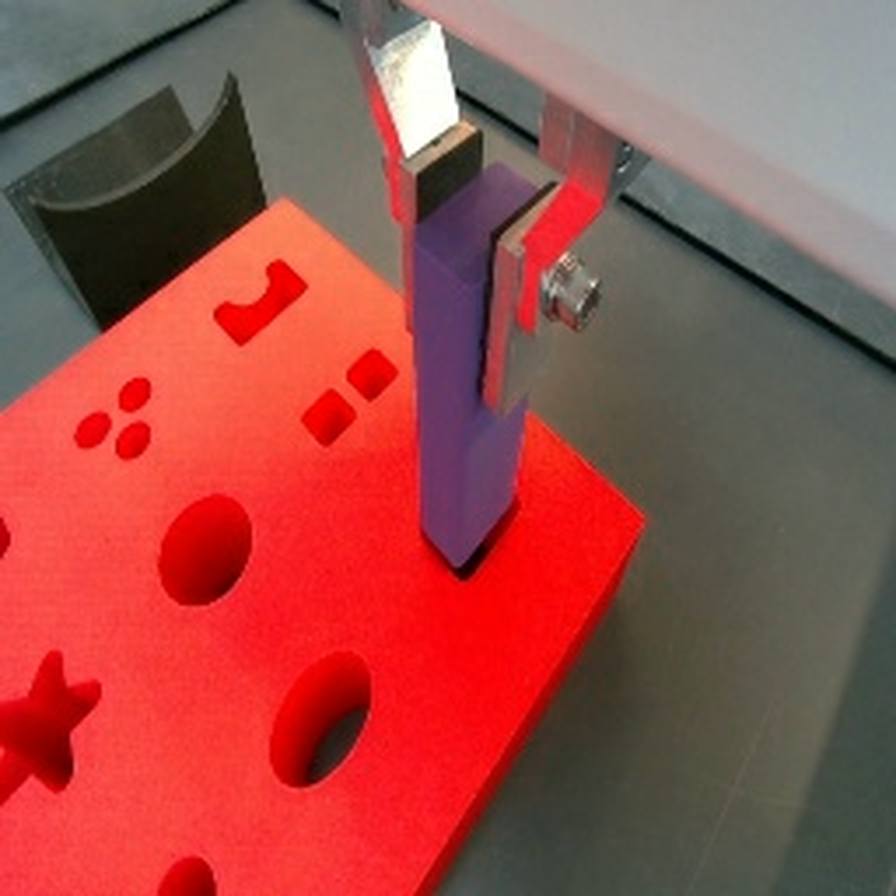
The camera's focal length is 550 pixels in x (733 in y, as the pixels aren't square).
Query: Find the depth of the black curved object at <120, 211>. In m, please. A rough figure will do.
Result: 0.30
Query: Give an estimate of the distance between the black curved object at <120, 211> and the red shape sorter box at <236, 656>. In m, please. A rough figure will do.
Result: 0.21
